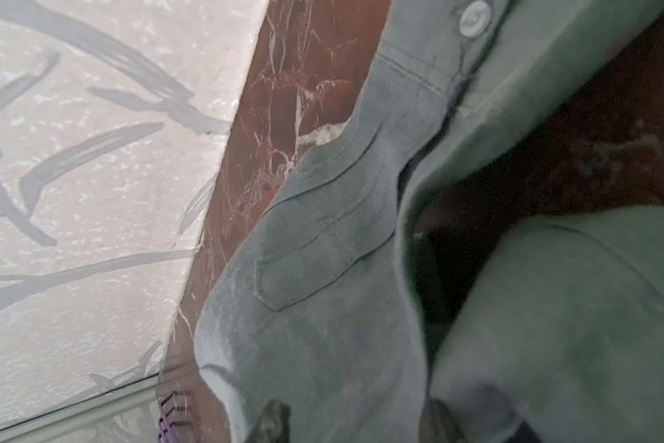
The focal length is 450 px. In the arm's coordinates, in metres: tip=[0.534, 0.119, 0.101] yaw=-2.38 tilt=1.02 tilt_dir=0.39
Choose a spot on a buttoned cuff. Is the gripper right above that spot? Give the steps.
Buttoned cuff: at (472, 16)
Spot straight below the gripper: (569, 310)
Gap right in the image ≈ -0.030 m
Gap up in the image ≈ 0.086 m
Image right, in the arm's axes = (cos(yaw), sin(yaw)) = (cos(-2.38), sin(-2.38)) = (-0.724, -0.690)
Image up, in the arm's axes = (-sin(yaw), cos(yaw)) = (0.690, -0.724)
Move = gap right · image right + gap up · image up = -0.030 · (-0.724, -0.690) + 0.086 · (0.690, -0.724) = (0.081, -0.042) m
Target = tip + move = (0.534, 0.119) + (0.081, -0.042) = (0.615, 0.077) m
Distance to move = √(0.081² + (-0.042)²) = 0.091 m
Lined up (within 0.02 m)? 0.091 ≥ 0.02, so no
